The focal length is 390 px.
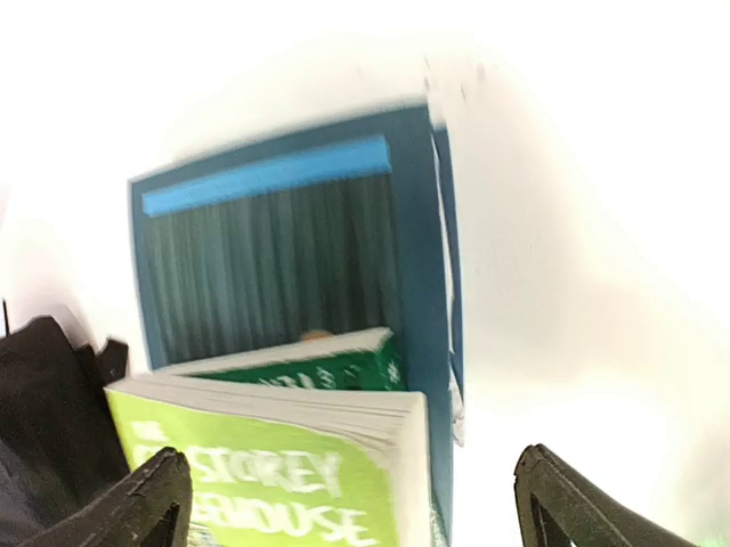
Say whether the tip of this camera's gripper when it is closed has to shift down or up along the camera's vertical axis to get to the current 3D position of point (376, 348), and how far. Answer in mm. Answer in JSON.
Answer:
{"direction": "up", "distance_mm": 27}

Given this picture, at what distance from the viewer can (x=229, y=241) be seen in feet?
0.567

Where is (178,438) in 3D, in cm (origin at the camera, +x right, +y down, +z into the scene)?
(-6.7, 6.1, 12.8)

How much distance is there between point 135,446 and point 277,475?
0.078 m

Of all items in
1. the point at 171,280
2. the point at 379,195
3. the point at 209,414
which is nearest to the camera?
the point at 209,414

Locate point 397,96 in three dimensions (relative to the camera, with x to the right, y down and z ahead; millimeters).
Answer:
(19, -84, 172)

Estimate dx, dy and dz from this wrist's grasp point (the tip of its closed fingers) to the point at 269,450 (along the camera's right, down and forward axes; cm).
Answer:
(-2.9, 0.3, 1.6)

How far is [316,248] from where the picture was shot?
0.507ft

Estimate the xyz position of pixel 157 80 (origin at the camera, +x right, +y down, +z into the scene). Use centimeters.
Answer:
(-15.4, -15.0, 25.2)

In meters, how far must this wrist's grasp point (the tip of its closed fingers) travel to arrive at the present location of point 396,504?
0.015

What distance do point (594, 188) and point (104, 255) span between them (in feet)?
1.177

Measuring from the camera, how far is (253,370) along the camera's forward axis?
0.142 metres

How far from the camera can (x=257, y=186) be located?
16.3cm

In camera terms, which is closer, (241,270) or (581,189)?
(581,189)

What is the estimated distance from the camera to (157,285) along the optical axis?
0.658ft

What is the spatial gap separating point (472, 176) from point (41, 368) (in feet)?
1.255

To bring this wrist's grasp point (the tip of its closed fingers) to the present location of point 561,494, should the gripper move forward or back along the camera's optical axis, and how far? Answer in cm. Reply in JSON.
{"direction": "back", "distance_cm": 2.4}

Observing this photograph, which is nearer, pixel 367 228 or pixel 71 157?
pixel 367 228

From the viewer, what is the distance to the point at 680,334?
12.6 cm

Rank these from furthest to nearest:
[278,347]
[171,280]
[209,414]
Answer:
[171,280], [278,347], [209,414]

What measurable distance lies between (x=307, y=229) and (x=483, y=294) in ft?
0.260

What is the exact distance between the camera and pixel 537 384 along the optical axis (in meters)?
0.156

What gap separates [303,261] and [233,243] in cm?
3.8

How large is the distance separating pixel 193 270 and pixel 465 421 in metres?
0.151

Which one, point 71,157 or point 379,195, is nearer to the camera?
point 379,195

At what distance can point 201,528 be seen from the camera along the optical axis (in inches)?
5.38

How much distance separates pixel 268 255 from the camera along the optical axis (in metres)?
0.165
